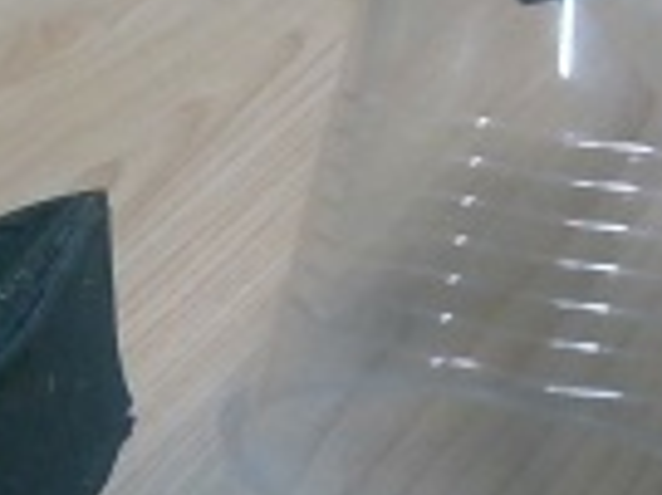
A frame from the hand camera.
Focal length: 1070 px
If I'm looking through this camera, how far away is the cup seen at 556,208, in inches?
4.1 inches.
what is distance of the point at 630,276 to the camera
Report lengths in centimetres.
10.4 centimetres.
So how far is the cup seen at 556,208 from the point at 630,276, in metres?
0.010 metres.
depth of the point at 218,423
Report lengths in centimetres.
22.7 centimetres.
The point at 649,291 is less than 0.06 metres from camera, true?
No.
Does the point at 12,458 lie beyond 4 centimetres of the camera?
Yes.
